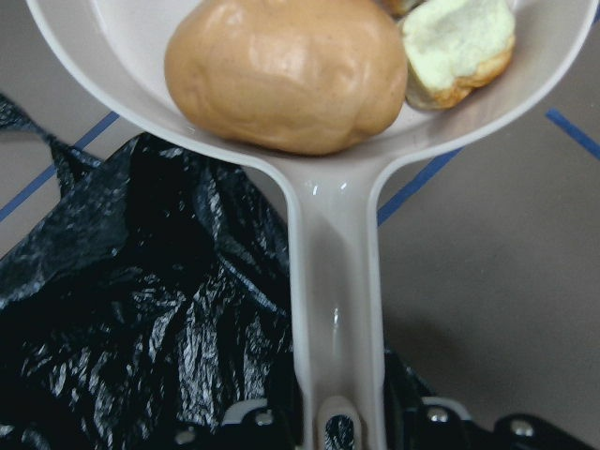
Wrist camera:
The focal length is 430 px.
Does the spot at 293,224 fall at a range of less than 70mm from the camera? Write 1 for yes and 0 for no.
0
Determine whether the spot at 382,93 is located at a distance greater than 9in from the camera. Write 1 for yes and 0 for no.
0
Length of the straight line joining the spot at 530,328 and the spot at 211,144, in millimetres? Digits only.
280
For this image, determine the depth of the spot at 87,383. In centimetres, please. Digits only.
33.8
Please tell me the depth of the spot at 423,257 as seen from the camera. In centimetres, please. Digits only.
34.7
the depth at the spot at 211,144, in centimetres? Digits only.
17.2
